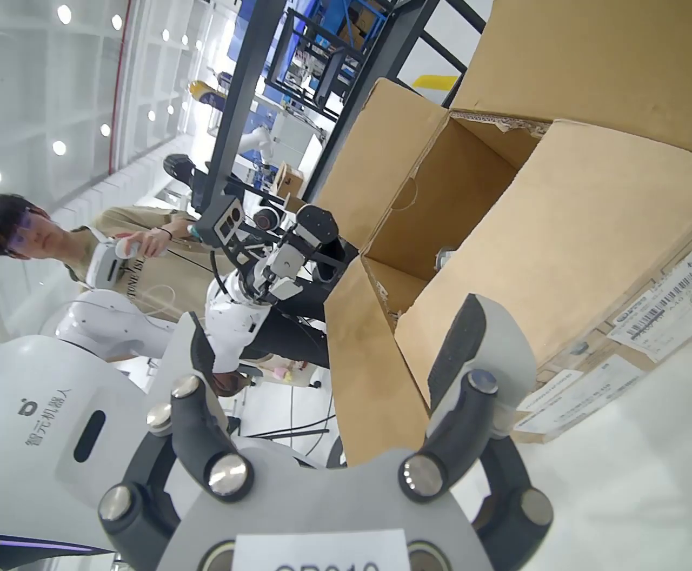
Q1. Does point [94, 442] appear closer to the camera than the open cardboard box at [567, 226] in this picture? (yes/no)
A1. No

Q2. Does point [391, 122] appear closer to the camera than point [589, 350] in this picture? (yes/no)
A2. No

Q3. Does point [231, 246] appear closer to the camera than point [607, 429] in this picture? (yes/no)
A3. No

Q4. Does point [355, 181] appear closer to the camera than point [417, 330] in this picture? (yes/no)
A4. No

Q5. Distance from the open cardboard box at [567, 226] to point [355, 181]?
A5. 327 mm

